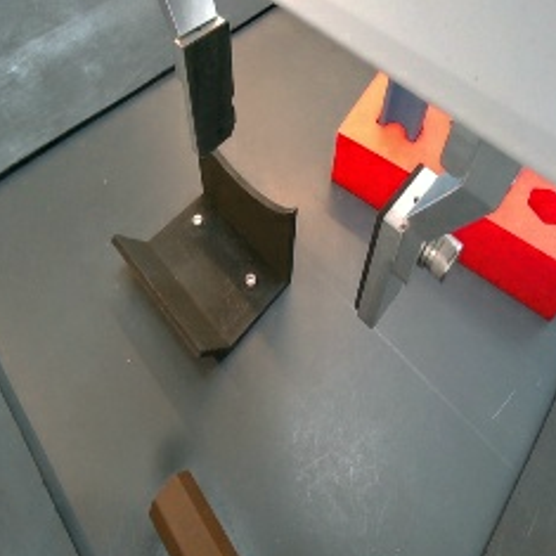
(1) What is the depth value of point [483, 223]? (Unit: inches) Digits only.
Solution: 12.7
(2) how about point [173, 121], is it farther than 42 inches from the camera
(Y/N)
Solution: N
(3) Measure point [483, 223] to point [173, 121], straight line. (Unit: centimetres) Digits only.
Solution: 34.1
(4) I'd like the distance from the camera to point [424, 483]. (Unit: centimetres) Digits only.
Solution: 27.0
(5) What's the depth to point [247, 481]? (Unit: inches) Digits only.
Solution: 10.5
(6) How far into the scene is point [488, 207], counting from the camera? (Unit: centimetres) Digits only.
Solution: 8.9
